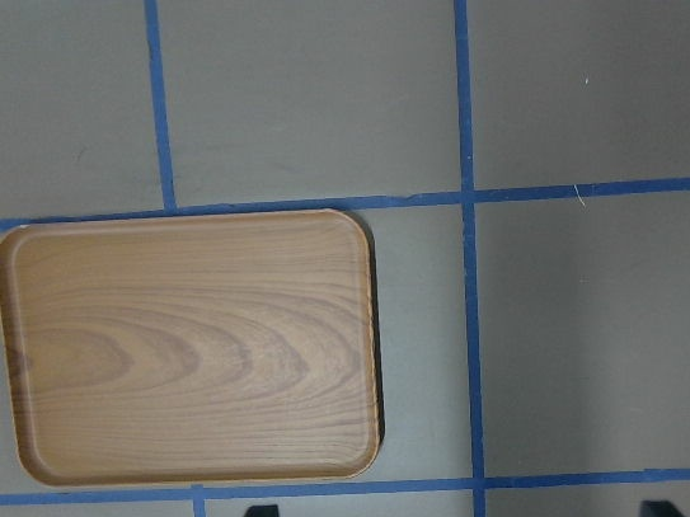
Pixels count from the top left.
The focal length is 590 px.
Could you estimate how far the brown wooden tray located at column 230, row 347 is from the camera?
49.2cm
